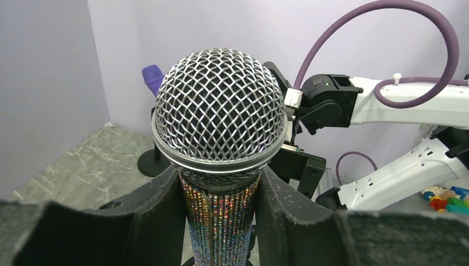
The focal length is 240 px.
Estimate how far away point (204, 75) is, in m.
0.08
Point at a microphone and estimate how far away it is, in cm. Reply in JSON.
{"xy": [219, 119], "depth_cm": 7.9}
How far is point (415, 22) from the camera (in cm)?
53.0
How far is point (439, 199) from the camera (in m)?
0.69
